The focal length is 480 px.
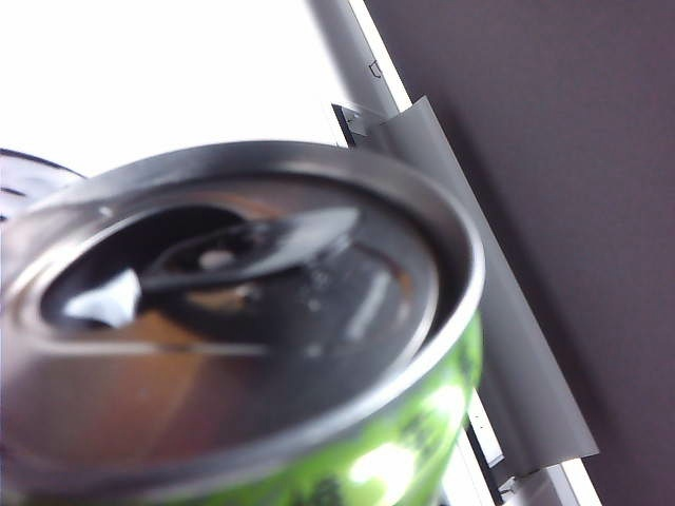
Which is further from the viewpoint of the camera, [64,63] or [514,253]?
[514,253]

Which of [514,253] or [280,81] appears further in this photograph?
[514,253]

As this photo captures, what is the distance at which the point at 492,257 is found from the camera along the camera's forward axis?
1.448ft

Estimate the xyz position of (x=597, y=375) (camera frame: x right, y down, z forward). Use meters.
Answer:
(0.217, 0.106, 0.412)

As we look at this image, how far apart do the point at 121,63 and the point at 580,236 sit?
1.241ft

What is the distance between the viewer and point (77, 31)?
27.8cm

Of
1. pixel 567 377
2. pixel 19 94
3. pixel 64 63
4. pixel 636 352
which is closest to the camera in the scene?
pixel 19 94

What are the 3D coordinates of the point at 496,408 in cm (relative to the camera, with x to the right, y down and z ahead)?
(13.1, 13.5, 41.3)

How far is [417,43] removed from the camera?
53.7 cm

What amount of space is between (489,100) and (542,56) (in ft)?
0.194

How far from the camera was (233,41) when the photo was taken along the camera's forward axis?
39.2 cm

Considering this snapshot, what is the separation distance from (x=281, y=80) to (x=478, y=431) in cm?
33.3

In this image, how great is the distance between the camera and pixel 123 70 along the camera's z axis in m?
0.291

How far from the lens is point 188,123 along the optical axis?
309 millimetres

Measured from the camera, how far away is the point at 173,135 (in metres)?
0.294

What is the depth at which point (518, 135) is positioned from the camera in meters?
0.459

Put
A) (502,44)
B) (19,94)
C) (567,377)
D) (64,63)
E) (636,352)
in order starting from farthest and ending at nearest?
(502,44) → (567,377) → (636,352) → (64,63) → (19,94)

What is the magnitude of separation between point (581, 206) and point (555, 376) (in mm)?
149

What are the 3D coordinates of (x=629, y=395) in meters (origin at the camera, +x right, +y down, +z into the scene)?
(0.235, 0.119, 0.396)

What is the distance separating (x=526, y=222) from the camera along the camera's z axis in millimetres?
452

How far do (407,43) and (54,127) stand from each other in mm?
412

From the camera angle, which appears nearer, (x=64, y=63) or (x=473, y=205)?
(x=64, y=63)

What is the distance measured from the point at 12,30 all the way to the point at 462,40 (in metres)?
0.402
